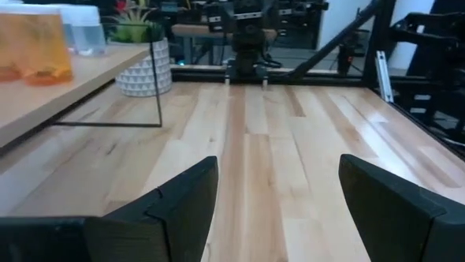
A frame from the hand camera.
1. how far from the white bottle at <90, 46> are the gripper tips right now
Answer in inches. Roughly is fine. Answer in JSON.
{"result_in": 14}
